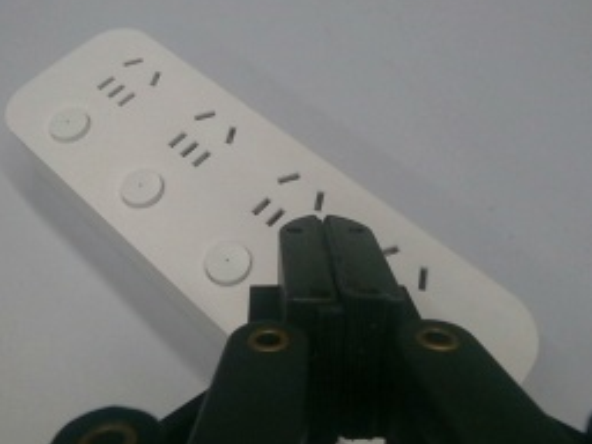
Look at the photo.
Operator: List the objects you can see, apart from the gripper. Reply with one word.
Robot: Powerstrip
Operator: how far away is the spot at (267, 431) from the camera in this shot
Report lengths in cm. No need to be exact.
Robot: That's 5 cm.
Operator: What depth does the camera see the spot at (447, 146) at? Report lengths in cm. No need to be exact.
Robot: Roughly 22 cm from the viewpoint.
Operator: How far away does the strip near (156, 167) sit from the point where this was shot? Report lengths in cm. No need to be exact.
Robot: I'd estimate 17 cm.
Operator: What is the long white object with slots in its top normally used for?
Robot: It is used to plug several electrical devices into one power supply.
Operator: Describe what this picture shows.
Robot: A dark gripper with its jaws together is in front of a white power strip with round buttons, which lies on a plain pale surface.
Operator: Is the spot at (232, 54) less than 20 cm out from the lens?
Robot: No
